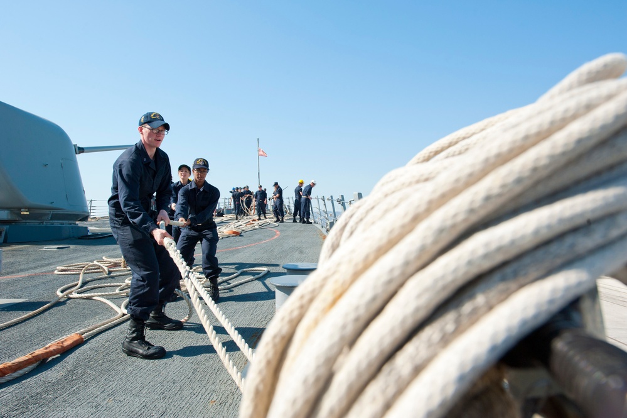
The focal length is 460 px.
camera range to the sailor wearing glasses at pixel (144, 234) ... 9.6 ft
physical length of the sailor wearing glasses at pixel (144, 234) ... 5.1 ft
